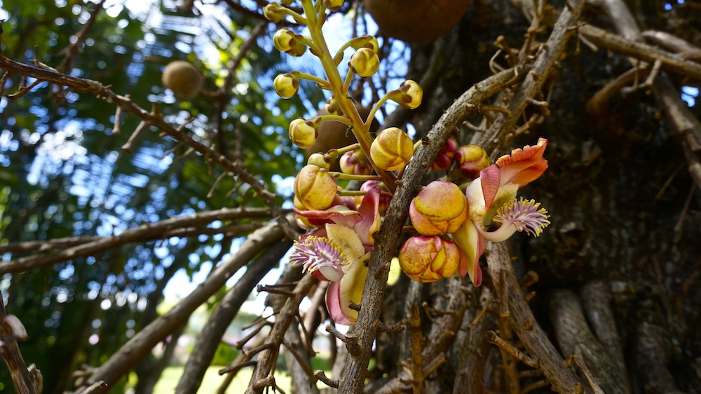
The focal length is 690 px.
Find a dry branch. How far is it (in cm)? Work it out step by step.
Location: (226, 318)
Edges: (177, 392), (283, 240)
Size in the image = sqrt((283 - 177)**2 + (392 - 240)**2) = 185 px
Physical size ~ 24.1 cm
Depth = focal length * physical size / size in the image = 690 * 24.1 / 185 = 89.9 cm
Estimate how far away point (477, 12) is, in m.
1.16
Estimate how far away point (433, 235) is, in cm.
54.6
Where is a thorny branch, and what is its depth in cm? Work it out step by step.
Location: (533, 330)
Edges: (488, 246), (570, 393)
Size in the image = sqrt((570 - 488)**2 + (393 - 246)**2) = 168 px
Physical size ~ 14.5 cm
Depth = focal length * physical size / size in the image = 690 * 14.5 / 168 = 59.6 cm
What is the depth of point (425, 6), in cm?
100.4
